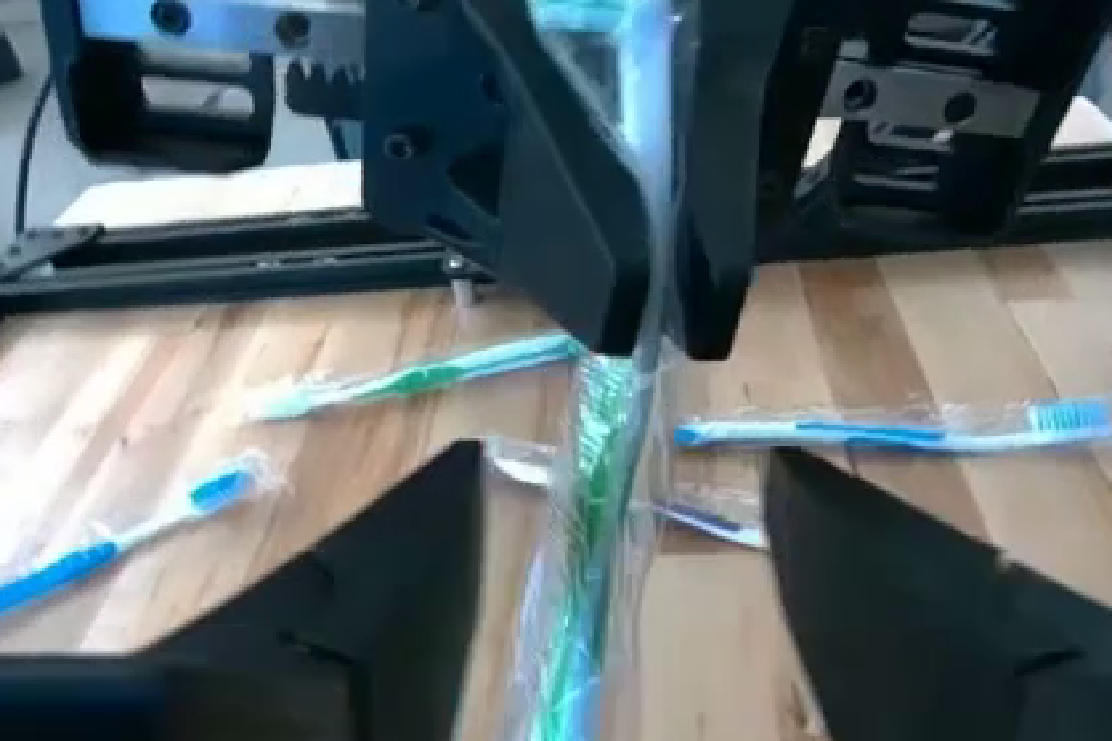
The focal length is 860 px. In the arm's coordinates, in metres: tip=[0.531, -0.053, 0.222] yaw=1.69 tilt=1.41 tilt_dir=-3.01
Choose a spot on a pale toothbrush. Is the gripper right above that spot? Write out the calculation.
Pale toothbrush: pixel (1068, 420)
Going straight down, the gripper lands at: (632, 497)
Offset right in the image ~ 0.193 m
Offset up in the image ~ 0.212 m
Image right, in the arm's axes = (cos(yaw), sin(yaw)) = (cos(1.69), sin(1.69)) = (-0.119, 0.993)
Image up, in the arm's axes = (-sin(yaw), cos(yaw)) = (-0.993, -0.119)
Move = offset right * image right + offset up * image up = 0.193 * (-0.119, 0.993) + 0.212 * (-0.993, -0.119) = (-0.233, 0.166) m
Goal = tip + move = (0.531, -0.053) + (-0.233, 0.166) = (0.298, 0.113) m
Length of the move = sqrt((-0.233)**2 + 0.166**2) = 0.286 m
Lined up (within 0.02 m)? 0.286 >= 0.02, so no
